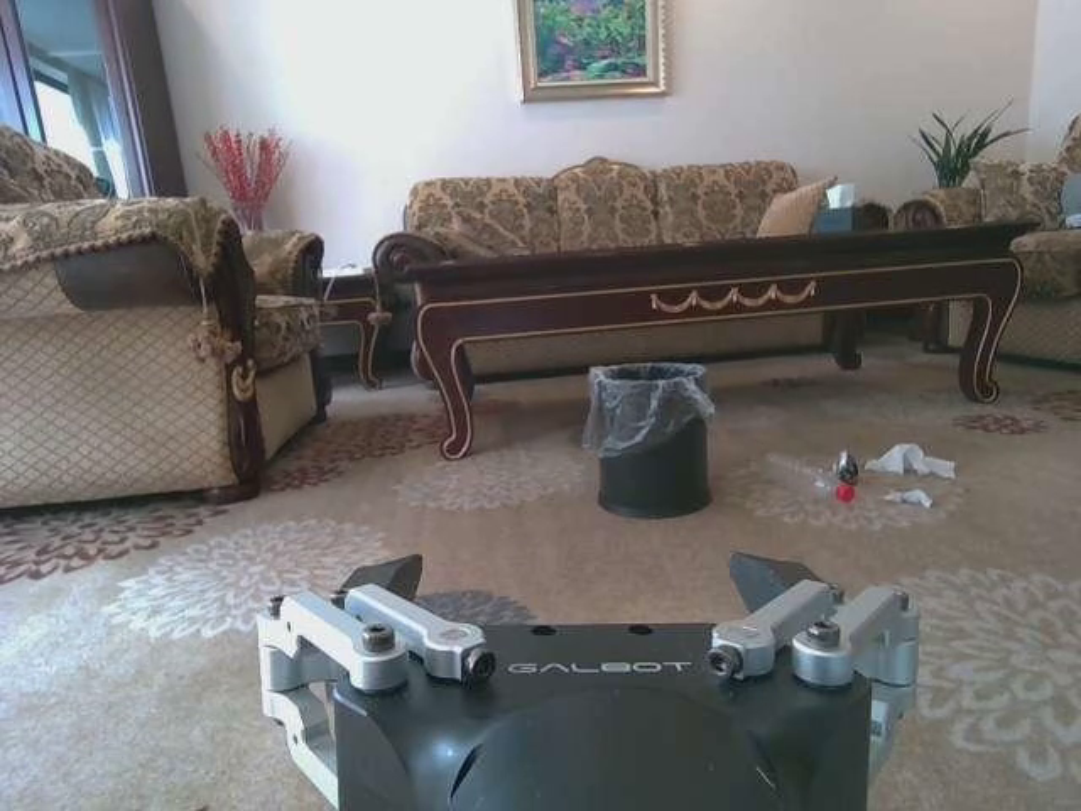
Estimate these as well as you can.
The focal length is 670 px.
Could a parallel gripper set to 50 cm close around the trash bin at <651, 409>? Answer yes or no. Yes.
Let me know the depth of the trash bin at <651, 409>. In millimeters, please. 1192 mm.
